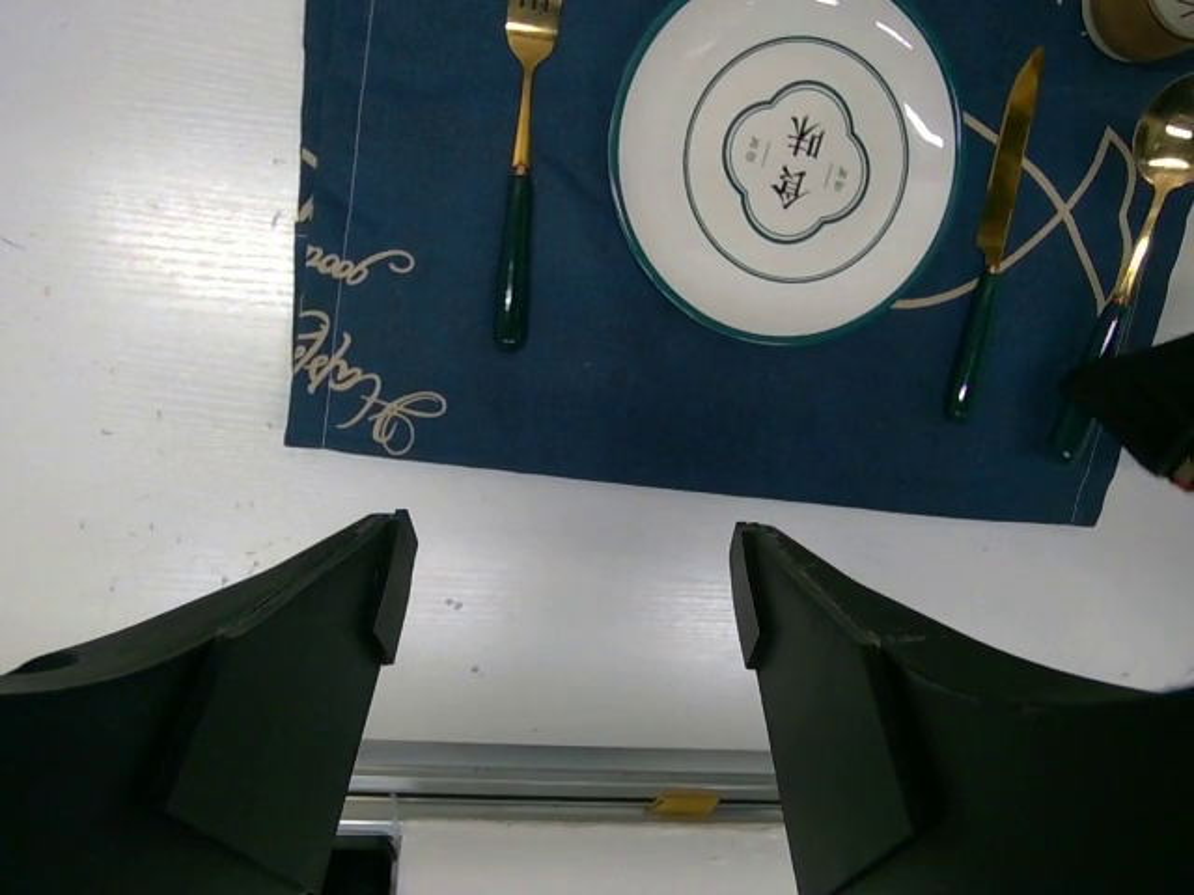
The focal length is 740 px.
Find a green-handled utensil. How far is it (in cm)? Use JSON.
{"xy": [1021, 101], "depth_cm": 37.9}
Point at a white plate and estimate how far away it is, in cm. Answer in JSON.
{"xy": [786, 131], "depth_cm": 36.3}
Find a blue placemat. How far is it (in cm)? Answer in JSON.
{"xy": [620, 392], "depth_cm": 37.9}
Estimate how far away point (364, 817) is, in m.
0.41
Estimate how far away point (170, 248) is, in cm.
33.9
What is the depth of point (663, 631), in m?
0.41
